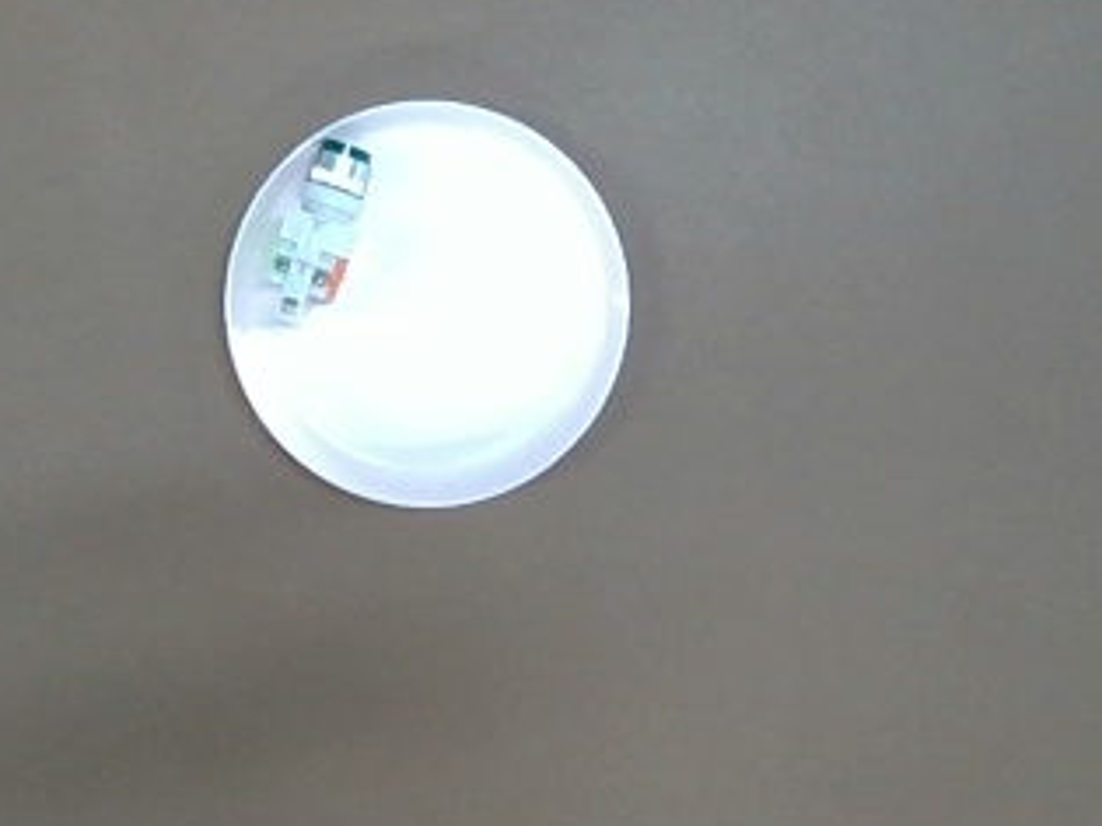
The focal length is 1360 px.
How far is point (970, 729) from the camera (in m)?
0.659
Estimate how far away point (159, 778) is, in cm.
66.6
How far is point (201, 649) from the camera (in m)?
0.657
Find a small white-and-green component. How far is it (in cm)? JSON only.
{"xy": [323, 225], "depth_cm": 59.7}
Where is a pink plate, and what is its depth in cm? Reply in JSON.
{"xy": [495, 365], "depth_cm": 63.3}
